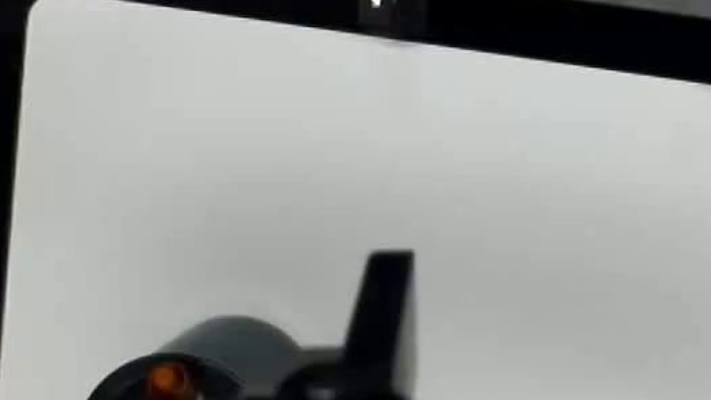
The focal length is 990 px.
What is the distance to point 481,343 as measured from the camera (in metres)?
0.552

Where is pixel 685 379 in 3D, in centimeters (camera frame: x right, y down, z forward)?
(18.1, 9.8, 52.7)

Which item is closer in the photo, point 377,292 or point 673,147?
point 377,292

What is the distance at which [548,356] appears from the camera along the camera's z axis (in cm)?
54.4

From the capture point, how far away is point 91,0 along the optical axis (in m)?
0.583

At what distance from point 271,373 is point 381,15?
0.667 feet

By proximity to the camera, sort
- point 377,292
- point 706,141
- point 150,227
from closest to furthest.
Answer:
1. point 377,292
2. point 706,141
3. point 150,227

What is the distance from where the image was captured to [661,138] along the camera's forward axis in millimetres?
515

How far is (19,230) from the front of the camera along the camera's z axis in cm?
61.2

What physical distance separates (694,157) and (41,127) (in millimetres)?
370

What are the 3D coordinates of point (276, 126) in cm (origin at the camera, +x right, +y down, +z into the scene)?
(-4.3, -4.1, 56.5)

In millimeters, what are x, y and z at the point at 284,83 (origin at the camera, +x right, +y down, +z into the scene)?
(-38, -65, 561)

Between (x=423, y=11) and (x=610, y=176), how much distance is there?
0.138m

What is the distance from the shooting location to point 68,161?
59.8cm

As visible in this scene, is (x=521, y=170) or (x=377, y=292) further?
(x=521, y=170)

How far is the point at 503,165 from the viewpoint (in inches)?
21.14

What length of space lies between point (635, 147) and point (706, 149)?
1.47 inches

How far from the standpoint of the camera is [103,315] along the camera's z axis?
0.606 metres

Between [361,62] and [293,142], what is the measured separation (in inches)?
2.32

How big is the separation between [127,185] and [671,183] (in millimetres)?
307

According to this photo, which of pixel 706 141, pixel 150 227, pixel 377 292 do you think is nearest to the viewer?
pixel 377 292

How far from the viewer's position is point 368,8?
53.1 centimetres
